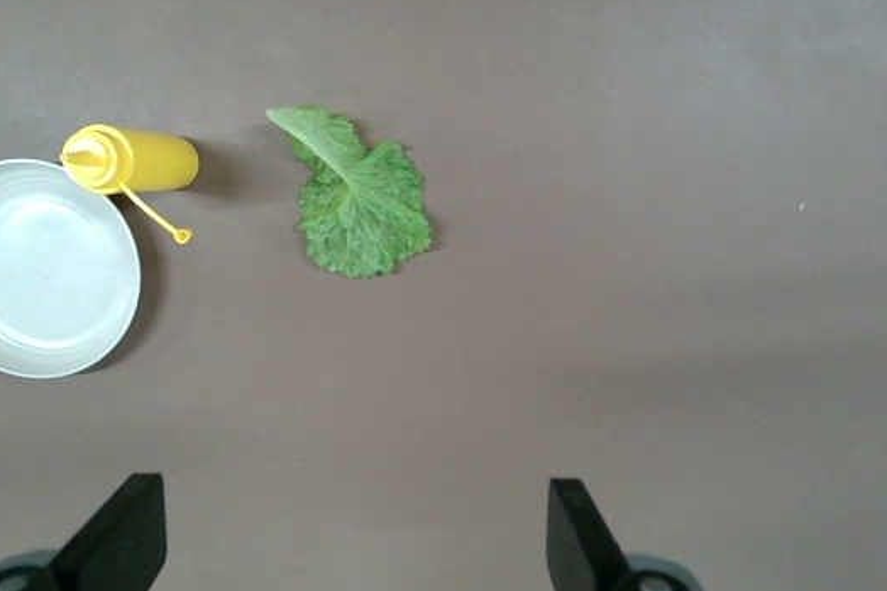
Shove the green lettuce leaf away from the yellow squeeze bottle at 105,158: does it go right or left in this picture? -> right
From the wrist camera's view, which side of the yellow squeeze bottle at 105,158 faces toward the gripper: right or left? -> right
